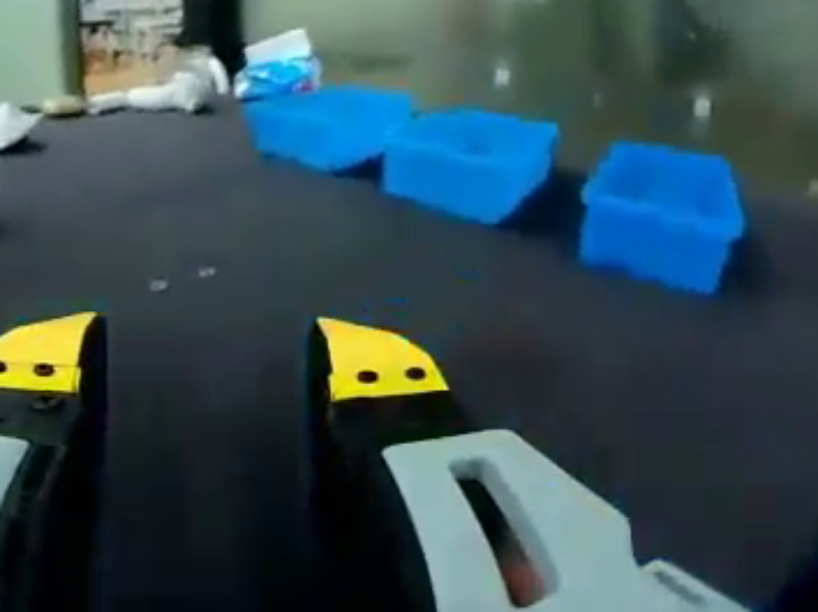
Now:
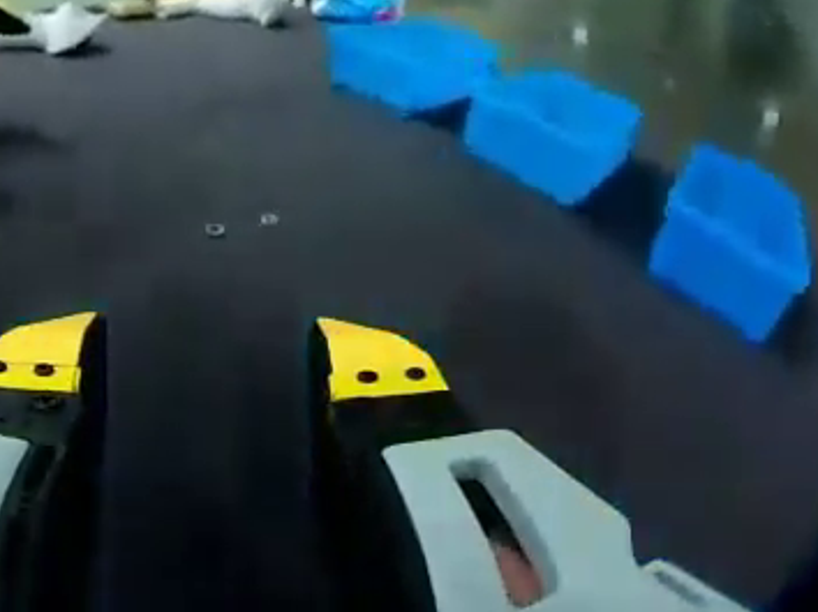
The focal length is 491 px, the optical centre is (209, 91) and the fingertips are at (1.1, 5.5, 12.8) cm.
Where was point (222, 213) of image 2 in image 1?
[165, 271]
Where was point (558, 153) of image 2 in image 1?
[479, 179]
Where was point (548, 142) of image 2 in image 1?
[469, 171]
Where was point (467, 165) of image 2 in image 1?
[391, 206]
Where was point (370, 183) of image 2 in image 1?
[298, 233]
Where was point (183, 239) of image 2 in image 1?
[132, 294]
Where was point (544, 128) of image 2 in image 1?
[464, 160]
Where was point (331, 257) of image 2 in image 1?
[275, 296]
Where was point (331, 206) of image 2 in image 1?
[264, 255]
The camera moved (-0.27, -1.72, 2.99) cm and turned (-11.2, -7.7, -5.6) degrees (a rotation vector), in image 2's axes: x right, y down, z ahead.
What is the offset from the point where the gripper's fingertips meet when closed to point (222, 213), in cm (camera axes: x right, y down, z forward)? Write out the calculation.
In image 1: (165, 271)
Lens distortion: too large to triangulate
Estimated depth ≈ 26.7 cm
Right of the camera ≈ 0.7 cm
Down from the camera ≈ 6.8 cm
Offset = (right, down, depth) − fingertips = (0.7, 6.8, 26.7) − (1.1, 5.5, 12.8) = (-0.4, 1.3, 13.9) cm
Would the fingertips close on that exact spot? no
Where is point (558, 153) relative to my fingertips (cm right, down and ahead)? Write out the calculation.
In image 1: (479, 179)
Lens distortion: too large to triangulate
Estimated depth ≈ 26.8 cm
Right of the camera ≈ 23.5 cm
Down from the camera ≈ 4.2 cm
Offset = (right, down, depth) − fingertips = (23.5, 4.2, 26.8) − (1.1, 5.5, 12.8) = (22.4, -1.3, 14.0) cm
Would the fingertips close on that exact spot? no
